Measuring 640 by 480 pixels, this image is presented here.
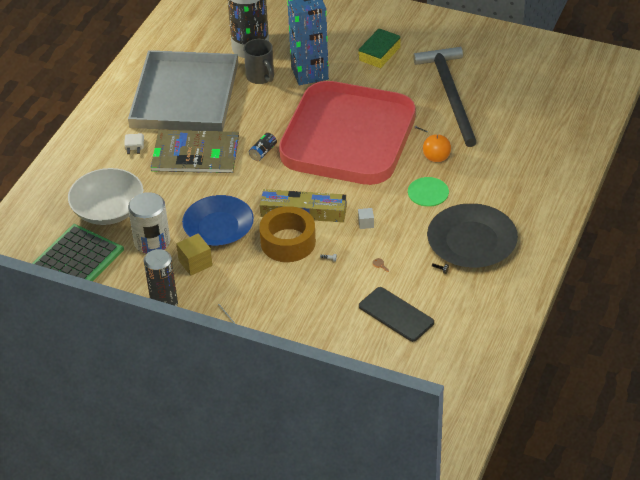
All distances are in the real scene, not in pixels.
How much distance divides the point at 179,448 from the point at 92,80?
2296mm

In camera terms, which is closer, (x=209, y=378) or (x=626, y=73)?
(x=209, y=378)

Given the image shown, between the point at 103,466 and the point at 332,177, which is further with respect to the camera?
the point at 332,177

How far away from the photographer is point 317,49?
3.379 metres

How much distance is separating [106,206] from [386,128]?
0.634 meters

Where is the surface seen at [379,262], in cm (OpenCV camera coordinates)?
(11.9, 4.5, 303.7)

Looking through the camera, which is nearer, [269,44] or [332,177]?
[332,177]

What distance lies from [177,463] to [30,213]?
35.01 inches

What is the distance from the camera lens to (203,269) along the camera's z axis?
3042 millimetres

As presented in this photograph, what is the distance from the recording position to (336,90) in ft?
11.187

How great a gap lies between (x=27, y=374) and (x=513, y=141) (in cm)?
127.9

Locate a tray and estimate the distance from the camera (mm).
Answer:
[348,132], 3316 mm

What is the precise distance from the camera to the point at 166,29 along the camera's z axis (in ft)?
11.809

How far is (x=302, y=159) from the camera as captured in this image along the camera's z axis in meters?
3.259

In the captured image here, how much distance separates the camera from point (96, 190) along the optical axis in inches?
126.01

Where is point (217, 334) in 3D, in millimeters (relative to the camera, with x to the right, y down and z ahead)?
(-148, 137, 2194)

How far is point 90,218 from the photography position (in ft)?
10.153

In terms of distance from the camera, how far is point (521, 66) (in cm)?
346.0

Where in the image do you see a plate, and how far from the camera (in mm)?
(218, 219), 3137 mm
